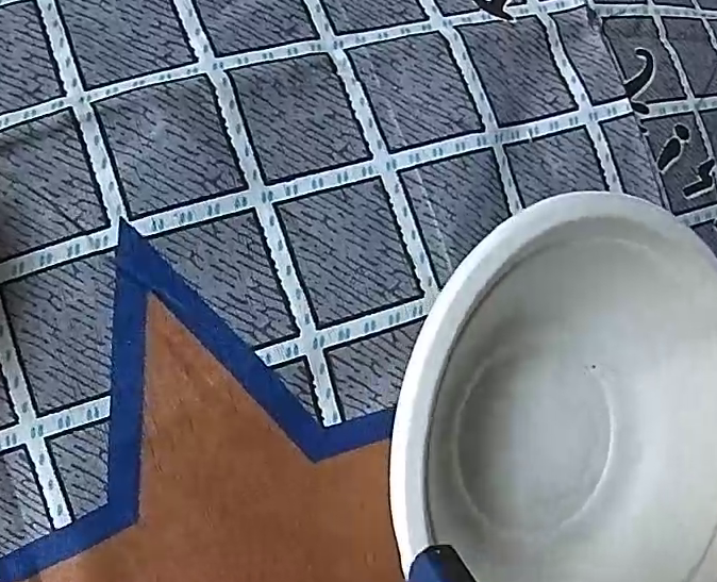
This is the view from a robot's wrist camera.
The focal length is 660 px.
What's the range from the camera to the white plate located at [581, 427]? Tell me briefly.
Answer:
0.180 m.
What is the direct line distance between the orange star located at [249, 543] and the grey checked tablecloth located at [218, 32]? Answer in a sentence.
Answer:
It comes to 0.135 m.
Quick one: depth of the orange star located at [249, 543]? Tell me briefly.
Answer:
0.151 m.
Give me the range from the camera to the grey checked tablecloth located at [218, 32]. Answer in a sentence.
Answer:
The grey checked tablecloth located at [218, 32] sits about 0.167 m away.
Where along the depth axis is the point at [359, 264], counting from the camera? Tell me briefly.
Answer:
Roughly 0.169 m from the viewpoint.
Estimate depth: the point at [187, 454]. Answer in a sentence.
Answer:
It's 0.150 m away.
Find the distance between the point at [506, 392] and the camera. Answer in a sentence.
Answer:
The depth is 0.173 m.
